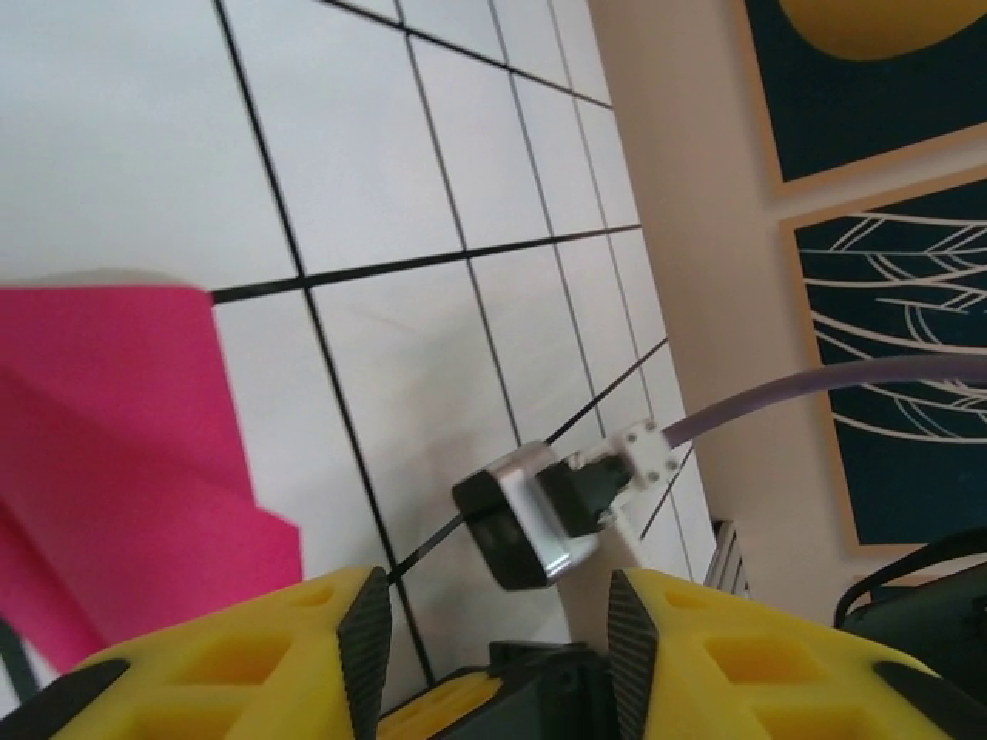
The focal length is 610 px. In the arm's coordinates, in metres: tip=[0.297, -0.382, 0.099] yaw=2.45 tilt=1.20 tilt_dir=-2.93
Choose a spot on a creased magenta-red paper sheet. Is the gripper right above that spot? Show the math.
Creased magenta-red paper sheet: pixel (134, 532)
Where the gripper would land: (164, 596)
Error right in the image ≈ -0.010 m
Error up in the image ≈ 0.014 m
Image right, in the arm's axes = (cos(yaw), sin(yaw)) = (cos(2.45), sin(2.45)) = (-0.770, 0.638)
Image up, in the arm's axes = (-sin(yaw), cos(yaw)) = (-0.638, -0.770)
Move = error right × image right + error up × image up = -0.010 × (-0.770, 0.638) + 0.014 × (-0.638, -0.770) = (-0.001, -0.017) m
New position = tip + move = (0.297, -0.382) + (-0.001, -0.017) = (0.296, -0.399) m
Length of the move = √((-0.001)² + (-0.017)²) = 0.017 m
Lined up (within 0.02 m)? 0.017 < 0.02, so yes
